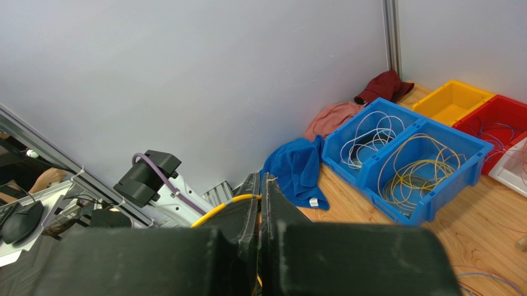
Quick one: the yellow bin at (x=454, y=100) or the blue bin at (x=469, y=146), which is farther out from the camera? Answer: the yellow bin
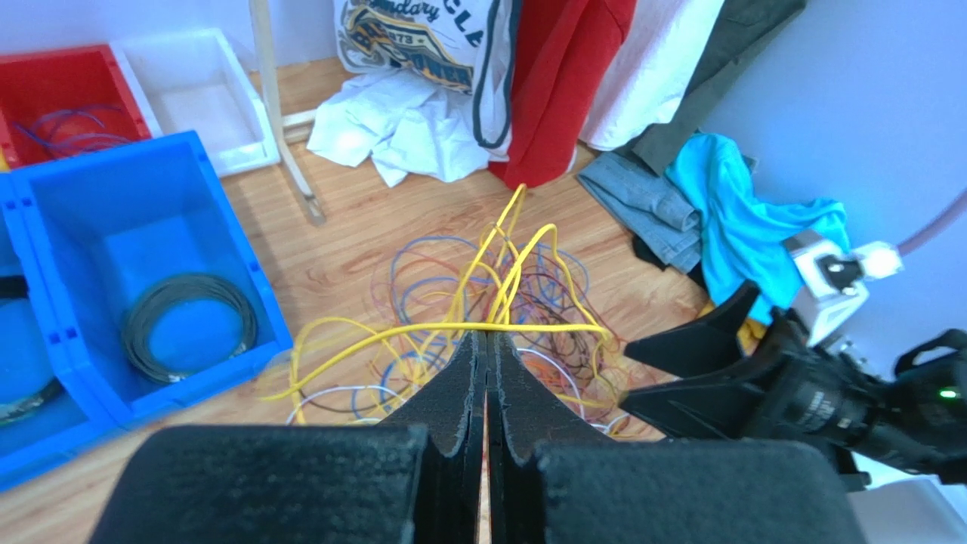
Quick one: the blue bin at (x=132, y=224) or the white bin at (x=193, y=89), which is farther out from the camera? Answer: the white bin
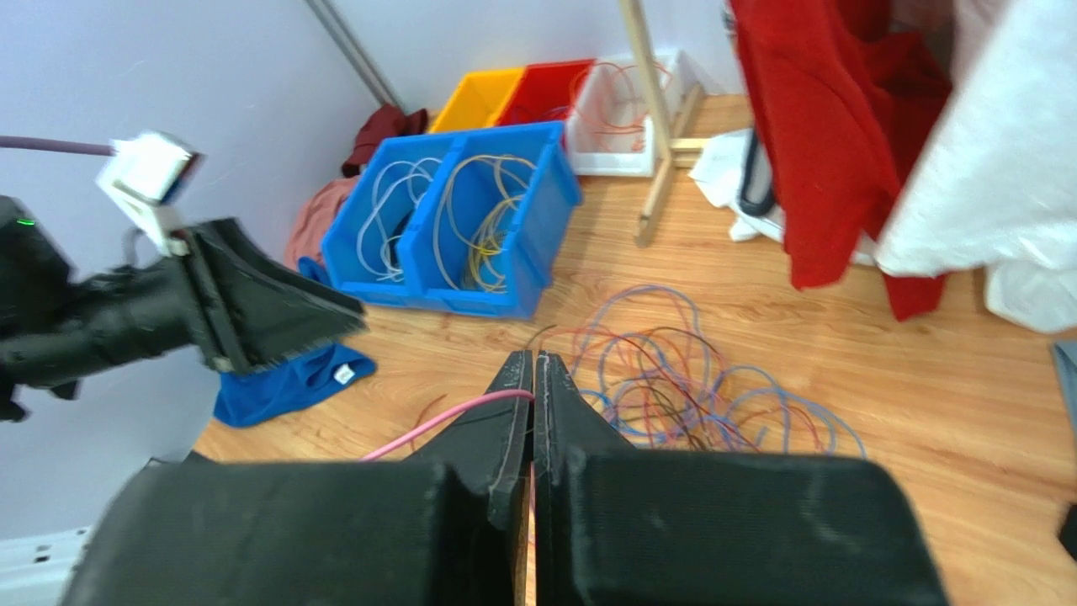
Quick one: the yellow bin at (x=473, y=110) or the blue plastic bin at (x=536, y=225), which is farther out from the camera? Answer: the yellow bin
